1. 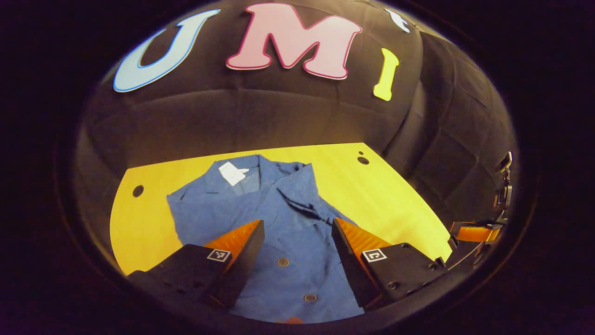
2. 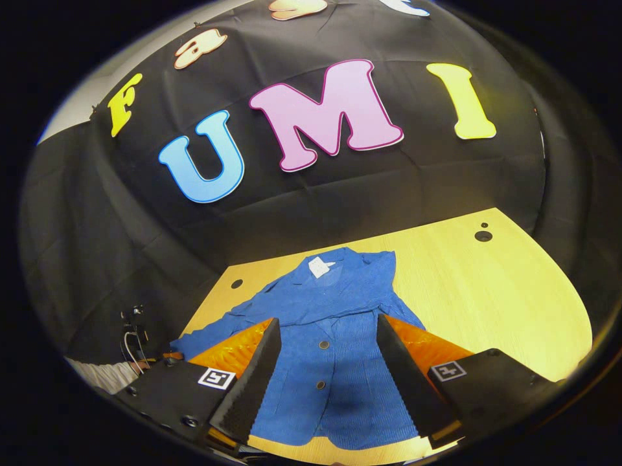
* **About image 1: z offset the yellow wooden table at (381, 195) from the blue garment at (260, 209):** 4.7 inches
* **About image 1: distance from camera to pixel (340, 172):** 19.3 inches
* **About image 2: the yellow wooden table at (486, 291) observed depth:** 11.6 inches
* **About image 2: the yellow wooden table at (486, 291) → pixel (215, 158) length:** 33.0 inches
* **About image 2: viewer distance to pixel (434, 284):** 15.4 inches
